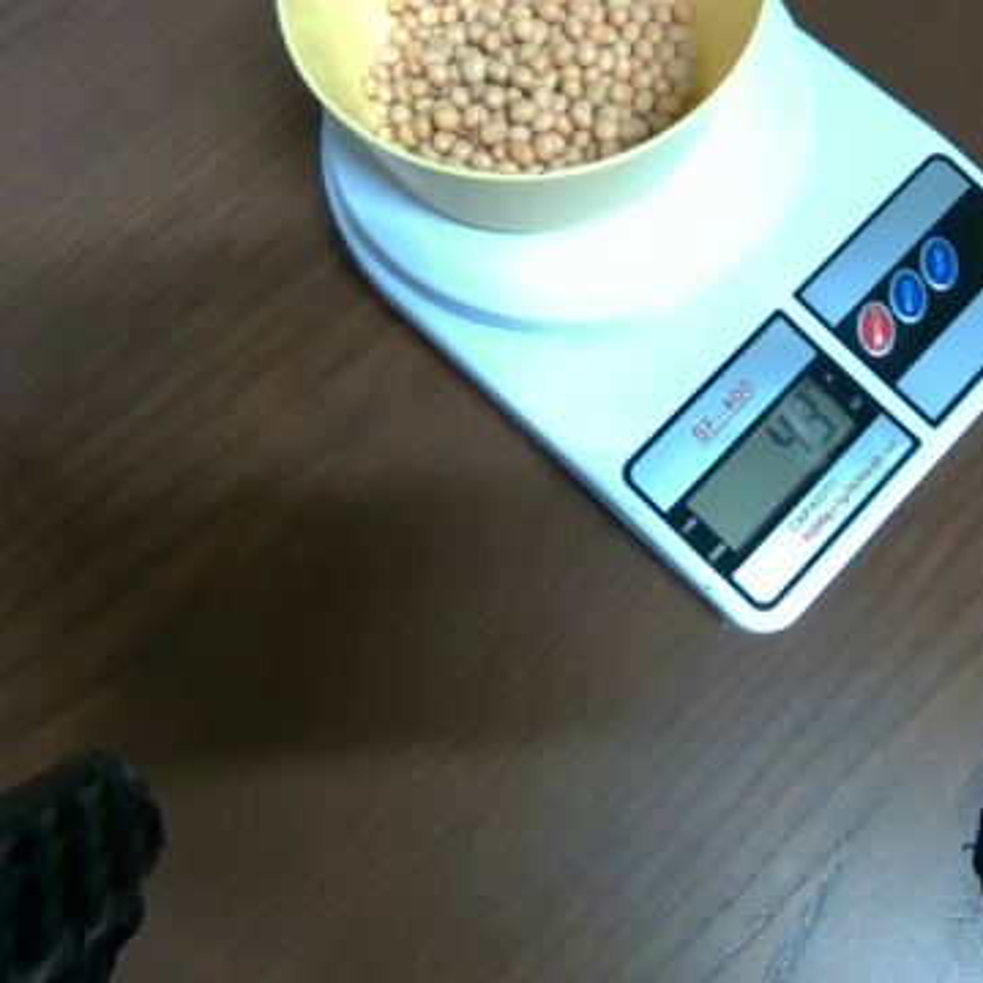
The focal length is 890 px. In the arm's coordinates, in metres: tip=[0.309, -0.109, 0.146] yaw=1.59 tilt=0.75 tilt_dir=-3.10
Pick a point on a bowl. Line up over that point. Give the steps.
Bowl: at (511, 189)
Spot straight below the gripper: (584, 781)
Offset right in the picture ~ -0.016 m
Offset up in the picture ~ 0.127 m
Picture right, in the arm's axes = (cos(yaw), sin(yaw)) = (cos(1.59), sin(1.59)) = (-0.019, 1.000)
Picture up, in the arm's axes = (-sin(yaw), cos(yaw)) = (-1.000, -0.019)
Move = offset right * picture right + offset up * picture up = -0.016 * (-0.019, 1.000) + 0.127 * (-1.000, -0.019) = (-0.127, -0.018) m
Goal = tip + move = (0.309, -0.109) + (-0.127, -0.018) = (0.182, -0.127) m
Distance to move = sqrt((-0.127)**2 + (-0.018)**2) = 0.128 m
Lined up before the move (within 0.02 m)? 0.128 >= 0.02, so no
